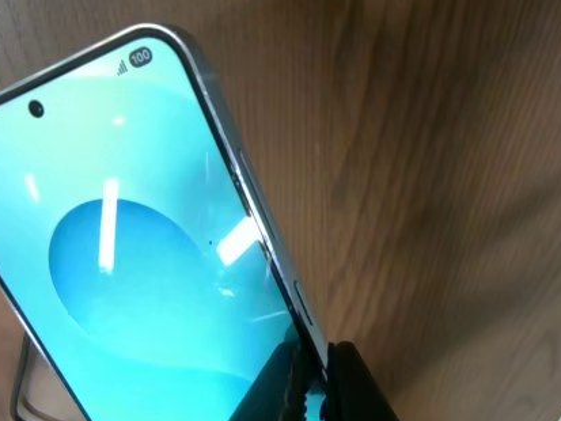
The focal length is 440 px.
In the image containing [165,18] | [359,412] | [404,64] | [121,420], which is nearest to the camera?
[359,412]

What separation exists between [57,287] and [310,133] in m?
0.18

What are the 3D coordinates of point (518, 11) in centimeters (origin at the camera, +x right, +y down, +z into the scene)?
(12.7, -10.6, 22.7)

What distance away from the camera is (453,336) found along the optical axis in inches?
16.23

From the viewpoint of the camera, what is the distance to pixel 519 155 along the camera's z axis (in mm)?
288

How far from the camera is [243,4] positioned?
20.5 centimetres

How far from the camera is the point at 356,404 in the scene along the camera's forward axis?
0.07m

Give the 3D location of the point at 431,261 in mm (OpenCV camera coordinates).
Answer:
(118, 40, 339)

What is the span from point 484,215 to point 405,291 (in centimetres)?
8.8

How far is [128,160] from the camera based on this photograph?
0.09 m

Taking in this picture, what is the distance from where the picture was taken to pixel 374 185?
283 mm

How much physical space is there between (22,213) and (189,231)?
1.46 inches

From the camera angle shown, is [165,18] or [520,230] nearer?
[165,18]

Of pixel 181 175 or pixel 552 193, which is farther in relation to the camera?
pixel 552 193

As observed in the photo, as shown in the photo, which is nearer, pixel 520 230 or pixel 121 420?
pixel 121 420

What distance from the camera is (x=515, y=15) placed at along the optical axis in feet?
0.75

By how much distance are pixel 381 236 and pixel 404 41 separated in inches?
5.43

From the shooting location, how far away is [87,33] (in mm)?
203

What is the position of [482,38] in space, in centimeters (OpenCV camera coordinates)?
(11.0, -9.4, 23.3)

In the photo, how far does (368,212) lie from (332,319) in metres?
0.11

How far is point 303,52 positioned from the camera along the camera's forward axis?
223 millimetres

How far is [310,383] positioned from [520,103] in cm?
24.7

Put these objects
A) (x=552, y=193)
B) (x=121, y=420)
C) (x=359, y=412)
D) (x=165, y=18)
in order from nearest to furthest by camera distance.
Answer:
(x=359, y=412), (x=121, y=420), (x=165, y=18), (x=552, y=193)
